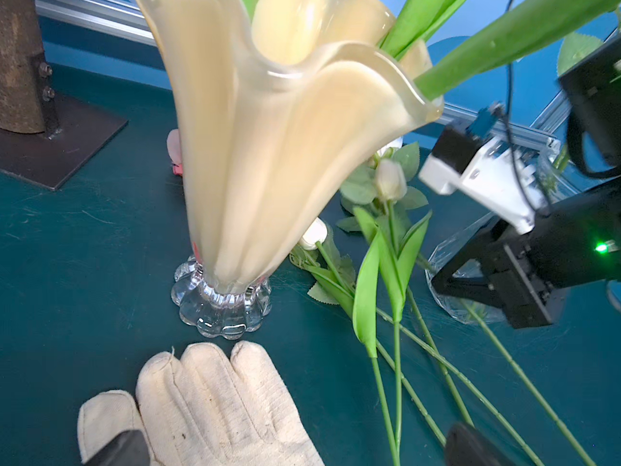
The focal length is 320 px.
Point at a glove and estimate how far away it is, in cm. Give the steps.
Location: (235, 458)
Endpoints: (77, 427), (303, 427)
Size in pixels = 303 - 77 = 226 px
True size ~ 14.6 cm
Depth = focal length * true size / size in pixels = 320 * 14.6 / 226 = 20.7 cm
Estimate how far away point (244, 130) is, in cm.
13.5
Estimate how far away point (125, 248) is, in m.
0.29
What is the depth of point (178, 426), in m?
0.21
